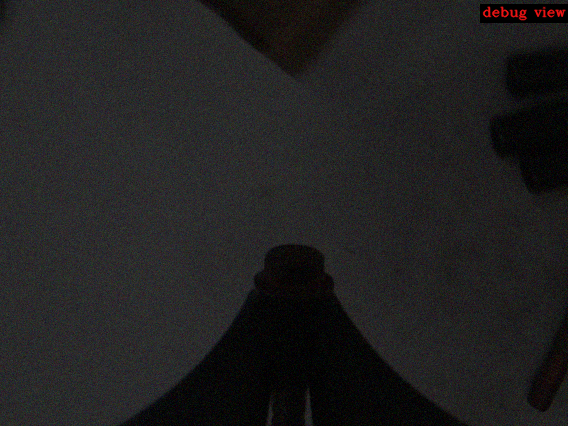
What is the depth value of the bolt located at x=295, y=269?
about 4 inches
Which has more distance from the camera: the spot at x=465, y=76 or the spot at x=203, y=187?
the spot at x=203, y=187
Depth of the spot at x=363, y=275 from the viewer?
about 9 inches
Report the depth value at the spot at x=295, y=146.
about 9 inches
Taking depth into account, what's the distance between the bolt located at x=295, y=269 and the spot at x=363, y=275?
about 5 inches
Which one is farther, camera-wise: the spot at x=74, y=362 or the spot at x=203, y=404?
the spot at x=74, y=362
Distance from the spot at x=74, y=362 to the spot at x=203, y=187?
about 5 inches
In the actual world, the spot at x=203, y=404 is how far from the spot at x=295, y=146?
about 7 inches
